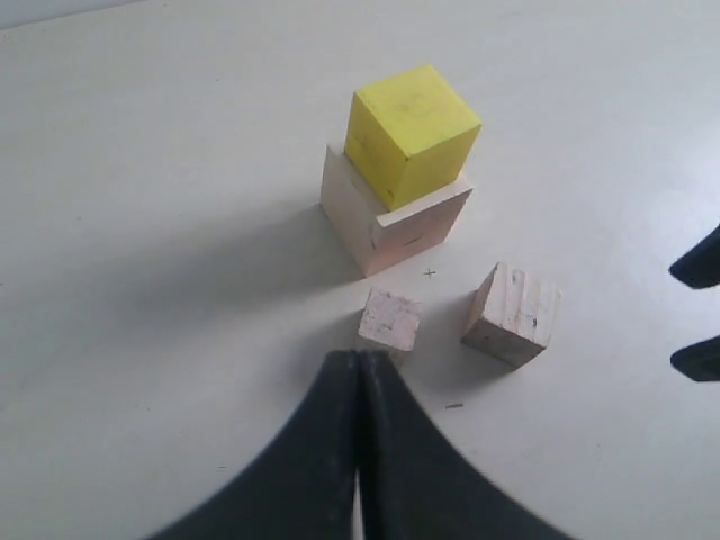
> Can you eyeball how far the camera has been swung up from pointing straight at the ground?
around 28 degrees
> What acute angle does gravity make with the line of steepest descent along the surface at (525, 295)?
around 87 degrees
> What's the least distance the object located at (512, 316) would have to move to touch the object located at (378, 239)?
around 47 millimeters
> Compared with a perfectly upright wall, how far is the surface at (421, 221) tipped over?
around 1 degree
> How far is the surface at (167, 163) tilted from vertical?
around 90 degrees
